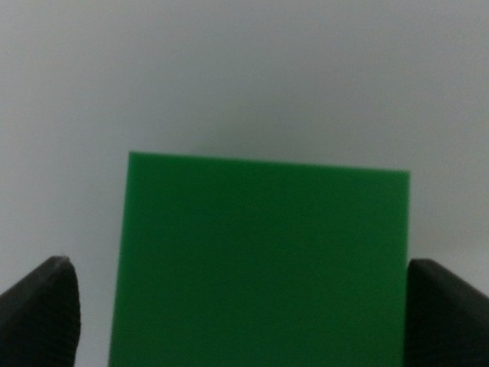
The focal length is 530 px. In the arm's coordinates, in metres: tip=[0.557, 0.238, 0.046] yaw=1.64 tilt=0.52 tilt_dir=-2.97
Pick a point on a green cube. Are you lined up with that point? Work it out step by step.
Green cube: pixel (265, 261)
Going straight down, the gripper lands at: (240, 295)
Gap right in the picture ≈ 0.005 m
Gap up in the picture ≈ 0.009 m
Picture right, in the arm's axes = (cos(yaw), sin(yaw)) = (cos(1.64), sin(1.64)) = (-0.069, 0.998)
Picture up, in the arm's axes = (-sin(yaw), cos(yaw)) = (-0.998, -0.069)
Move = gap right × picture right + gap up × picture up = 0.005 × (-0.069, 0.998) + 0.009 × (-0.998, -0.069) = (-0.009, 0.004) m
New position = tip + move = (0.557, 0.238) + (-0.009, 0.004) = (0.548, 0.242) m
Length of the move = √((-0.009)² + 0.004²) = 0.010 m
Lined up (within 0.02 m)? 0.010 < 0.02, so yes
